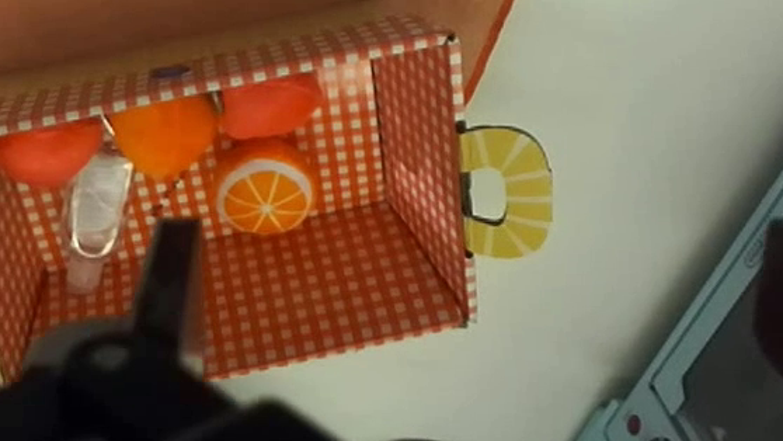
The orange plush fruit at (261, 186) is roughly 6 cm across.
